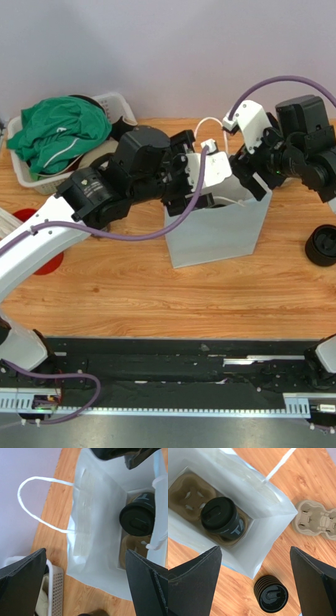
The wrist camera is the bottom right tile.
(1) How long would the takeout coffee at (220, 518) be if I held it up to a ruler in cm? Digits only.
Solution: 11.9
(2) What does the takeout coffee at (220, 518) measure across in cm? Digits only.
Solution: 8.1
